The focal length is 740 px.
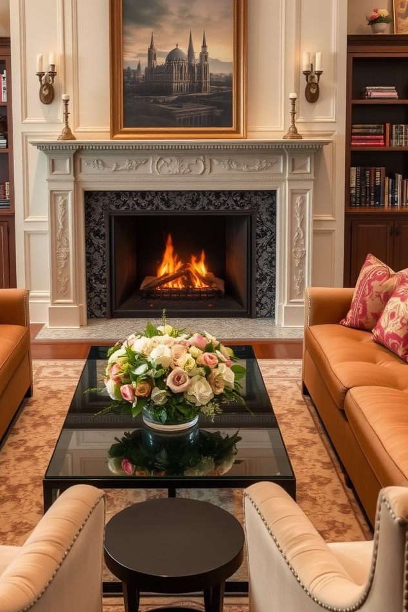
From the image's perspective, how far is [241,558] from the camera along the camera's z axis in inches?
72.6

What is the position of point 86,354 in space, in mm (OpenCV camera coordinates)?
(-758, 310, 4763)

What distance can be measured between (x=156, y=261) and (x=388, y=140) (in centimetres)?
205

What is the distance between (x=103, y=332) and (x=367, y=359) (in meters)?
2.40

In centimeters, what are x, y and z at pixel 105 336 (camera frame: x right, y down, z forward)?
(-69, 21, 514)

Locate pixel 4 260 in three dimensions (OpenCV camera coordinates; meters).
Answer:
(-1.50, -0.35, 5.49)

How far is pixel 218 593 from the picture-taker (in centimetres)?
189

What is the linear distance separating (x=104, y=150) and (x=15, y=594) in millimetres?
4204

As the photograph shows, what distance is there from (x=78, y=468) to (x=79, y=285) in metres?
3.16

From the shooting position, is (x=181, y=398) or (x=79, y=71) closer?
(x=181, y=398)

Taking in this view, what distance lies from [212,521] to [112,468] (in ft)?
1.69

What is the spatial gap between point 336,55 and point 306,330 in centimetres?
235

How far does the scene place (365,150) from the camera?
561 cm

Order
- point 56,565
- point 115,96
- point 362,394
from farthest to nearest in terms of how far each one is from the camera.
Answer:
point 115,96
point 362,394
point 56,565

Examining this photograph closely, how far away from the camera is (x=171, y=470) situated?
2341mm

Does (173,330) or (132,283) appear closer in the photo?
(173,330)

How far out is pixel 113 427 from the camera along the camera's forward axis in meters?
2.69

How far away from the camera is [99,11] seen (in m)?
5.11

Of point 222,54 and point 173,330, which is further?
point 222,54

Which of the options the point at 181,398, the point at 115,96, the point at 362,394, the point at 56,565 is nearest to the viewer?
the point at 56,565

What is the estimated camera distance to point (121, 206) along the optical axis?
17.8 feet

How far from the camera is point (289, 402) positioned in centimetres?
398

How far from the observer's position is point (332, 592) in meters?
1.32
